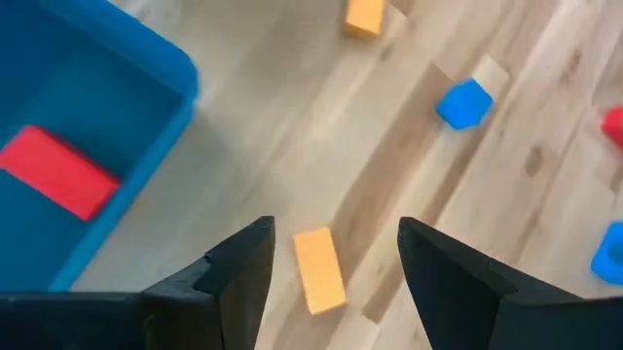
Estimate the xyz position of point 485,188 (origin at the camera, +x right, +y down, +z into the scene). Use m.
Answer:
(0.167, 0.010, 0.305)

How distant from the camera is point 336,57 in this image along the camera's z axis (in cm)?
27.2

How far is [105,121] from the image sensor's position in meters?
0.224

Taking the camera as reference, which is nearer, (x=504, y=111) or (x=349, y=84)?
(x=349, y=84)

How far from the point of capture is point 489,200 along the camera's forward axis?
306mm

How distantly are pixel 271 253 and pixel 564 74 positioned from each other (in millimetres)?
398

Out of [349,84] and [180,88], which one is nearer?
[180,88]

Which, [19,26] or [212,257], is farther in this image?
[19,26]

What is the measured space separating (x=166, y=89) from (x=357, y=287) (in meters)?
0.219

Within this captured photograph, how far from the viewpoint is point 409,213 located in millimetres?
283

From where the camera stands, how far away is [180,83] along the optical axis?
0.730 feet

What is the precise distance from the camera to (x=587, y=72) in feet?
1.145

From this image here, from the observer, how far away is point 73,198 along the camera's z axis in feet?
0.623

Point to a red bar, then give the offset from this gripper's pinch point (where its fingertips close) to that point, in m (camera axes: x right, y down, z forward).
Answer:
(58, 170), offset (-0.164, -0.023, 0.079)

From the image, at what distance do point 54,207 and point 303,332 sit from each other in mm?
203

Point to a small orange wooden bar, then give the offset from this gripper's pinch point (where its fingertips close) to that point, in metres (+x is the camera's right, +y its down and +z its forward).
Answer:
(319,269), offset (-0.005, 0.054, 0.141)

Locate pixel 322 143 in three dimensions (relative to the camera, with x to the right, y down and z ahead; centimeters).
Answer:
(0.8, -2.9, 26.5)

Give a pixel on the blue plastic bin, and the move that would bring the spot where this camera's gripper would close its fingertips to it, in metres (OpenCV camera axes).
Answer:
(88, 146), offset (-0.169, -0.041, 0.111)

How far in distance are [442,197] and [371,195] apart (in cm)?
7.2

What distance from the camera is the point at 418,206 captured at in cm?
28.5
